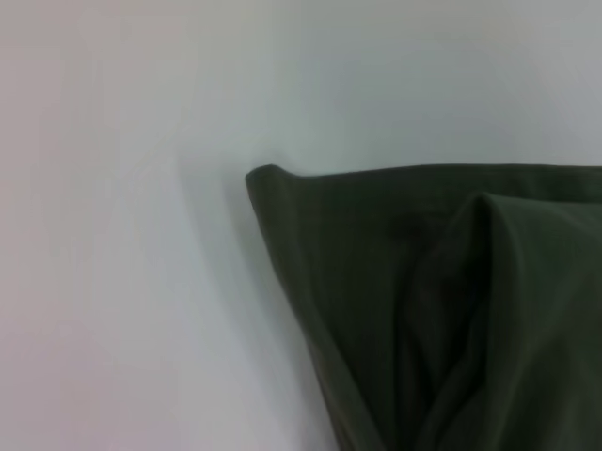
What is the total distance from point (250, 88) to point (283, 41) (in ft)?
0.101

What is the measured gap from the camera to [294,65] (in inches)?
10.03

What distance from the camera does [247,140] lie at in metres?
0.235

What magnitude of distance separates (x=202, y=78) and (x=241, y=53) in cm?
2.3

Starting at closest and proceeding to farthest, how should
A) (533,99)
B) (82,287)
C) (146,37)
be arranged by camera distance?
(82,287) → (146,37) → (533,99)

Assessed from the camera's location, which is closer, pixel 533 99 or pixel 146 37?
pixel 146 37

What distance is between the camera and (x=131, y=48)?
0.230m

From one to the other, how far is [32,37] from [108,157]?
0.055 metres

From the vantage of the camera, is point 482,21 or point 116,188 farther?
point 482,21

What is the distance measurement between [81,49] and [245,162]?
0.075 metres

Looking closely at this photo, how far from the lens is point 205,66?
239 millimetres

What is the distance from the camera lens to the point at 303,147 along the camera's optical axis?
0.243 meters

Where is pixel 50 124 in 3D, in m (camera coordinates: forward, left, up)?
(0.209, 0.088, 0.038)

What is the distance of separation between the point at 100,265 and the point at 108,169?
3.6 cm

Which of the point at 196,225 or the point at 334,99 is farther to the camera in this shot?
the point at 334,99

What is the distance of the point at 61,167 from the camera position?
205 millimetres

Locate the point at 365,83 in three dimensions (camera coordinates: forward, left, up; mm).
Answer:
(265, -33, 68)

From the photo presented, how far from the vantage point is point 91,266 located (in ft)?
0.648

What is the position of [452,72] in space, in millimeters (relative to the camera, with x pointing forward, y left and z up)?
(286, -78, 78)

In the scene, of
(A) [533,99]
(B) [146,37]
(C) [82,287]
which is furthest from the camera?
(A) [533,99]

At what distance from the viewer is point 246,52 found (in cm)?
24.8

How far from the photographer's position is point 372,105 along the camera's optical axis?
263 millimetres

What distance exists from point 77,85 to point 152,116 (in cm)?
2.9
